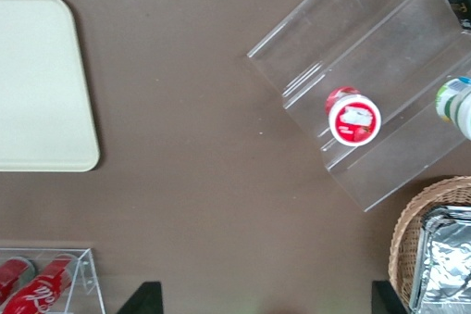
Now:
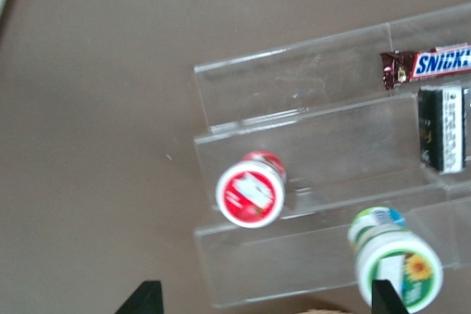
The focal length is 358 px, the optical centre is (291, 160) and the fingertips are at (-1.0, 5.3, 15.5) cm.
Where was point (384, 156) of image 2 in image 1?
[431, 41]
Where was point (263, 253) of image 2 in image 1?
[380, 157]
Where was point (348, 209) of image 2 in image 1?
[424, 96]
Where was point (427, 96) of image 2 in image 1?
out of view
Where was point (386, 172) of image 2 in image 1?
[438, 53]
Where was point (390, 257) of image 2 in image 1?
out of view
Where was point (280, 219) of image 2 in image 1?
[381, 127]
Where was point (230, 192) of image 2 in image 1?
[341, 126]
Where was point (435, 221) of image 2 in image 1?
out of view
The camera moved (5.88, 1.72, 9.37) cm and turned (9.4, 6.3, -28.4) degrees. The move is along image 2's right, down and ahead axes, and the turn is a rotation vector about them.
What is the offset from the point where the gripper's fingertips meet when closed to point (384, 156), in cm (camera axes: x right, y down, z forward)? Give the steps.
In image 1: (431, 41)
Lens distortion: small
With the camera's turn undone = (431, 41) rotated by (-9.4, -6.3, 28.4) degrees = (409, 170)
Parallax in x = 409 − 384 = 25 px
Pixels from centre = 409 − 291 = 118 px
Depth = (focal length × move right − pixels from centre × move ahead) / parallax = (358 × 5.88 − 118 × 9.37) / 25 = (2105.04 − 1105.66) / 25 = 999.38 / 25 = 40.0 cm
Right of the camera = (x − centre x) × depth / focal length = (384 − 291) × 40.0 / 358 = 10.4 cm
Down from the camera = (y − centre y) × depth / focal length = (156 − 160) × 40.0 / 358 = -0.4 cm
Offset = (right, down, depth) − fingertips = (10.4, -0.4, 40.0) − (-1.0, 5.3, 15.5) = (11.4, -5.7, 24.5) cm
Between the fingers? no
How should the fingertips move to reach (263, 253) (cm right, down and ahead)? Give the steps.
In image 1: (380, 157)
Lens distortion: small
With the camera's turn undone = (380, 157) rotated by (-9.4, -6.3, 28.4) degrees = (318, 247)
Parallax in x = 318 − 263 = 55 px
Pixels from centre = 318 − 291 = 27 px
Depth = (focal length × move right − pixels from centre × move ahead) / parallax = (358 × 5.88 − 27 × 9.37) / 55 = (2105.04 − 252.99) / 55 = 1852.05 / 55 = 33.7 cm
Right of the camera = (x − centre x) × depth / focal length = (263 − 291) × 33.7 / 358 = -2.6 cm
Down from the camera = (y − centre y) × depth / focal length = (253 − 160) × 33.7 / 358 = 8.8 cm
Offset = (right, down, depth) − fingertips = (-2.6, 8.8, 33.7) − (-1.0, 5.3, 15.5) = (-1.6, 3.5, 18.2) cm
Between the fingers? no
